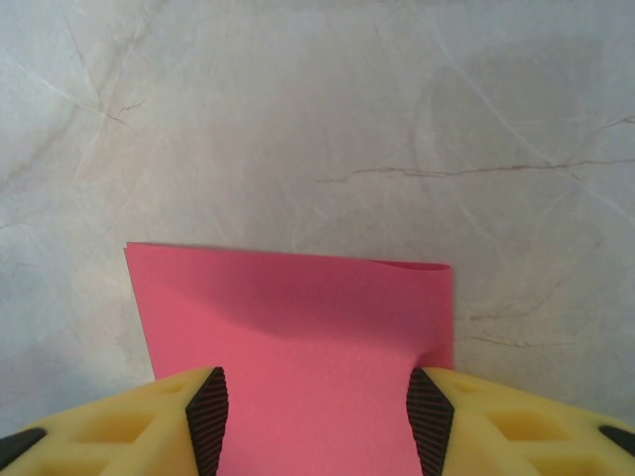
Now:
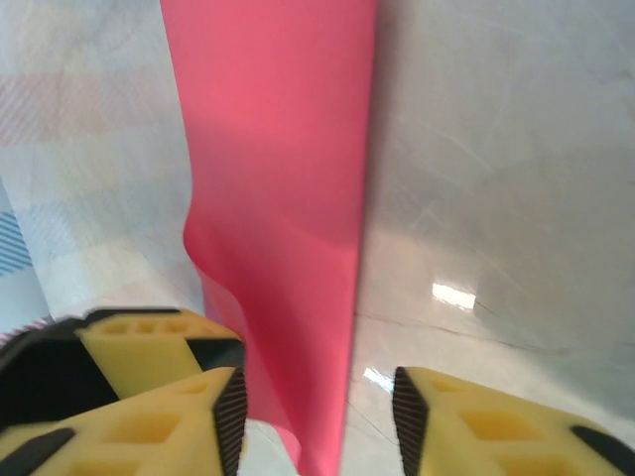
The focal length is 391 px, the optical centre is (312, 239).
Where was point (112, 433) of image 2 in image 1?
on the gripper
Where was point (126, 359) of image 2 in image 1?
out of view
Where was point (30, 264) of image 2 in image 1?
out of view
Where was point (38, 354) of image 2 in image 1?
out of view
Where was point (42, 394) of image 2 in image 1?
out of view
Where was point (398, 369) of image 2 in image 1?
on the gripper
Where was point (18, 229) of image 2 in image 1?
out of view
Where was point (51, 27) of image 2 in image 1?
out of view
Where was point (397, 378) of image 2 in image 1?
on the gripper
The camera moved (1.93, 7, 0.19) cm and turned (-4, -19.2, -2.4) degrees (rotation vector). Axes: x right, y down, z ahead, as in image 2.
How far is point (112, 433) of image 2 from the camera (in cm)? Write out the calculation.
In image 1: it moves with the camera, so can't triangulate
Depth by eye ≈ 6.3 cm
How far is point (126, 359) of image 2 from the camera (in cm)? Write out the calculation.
In image 1: out of view, so can't triangulate
Depth by eye ≈ 14.9 cm
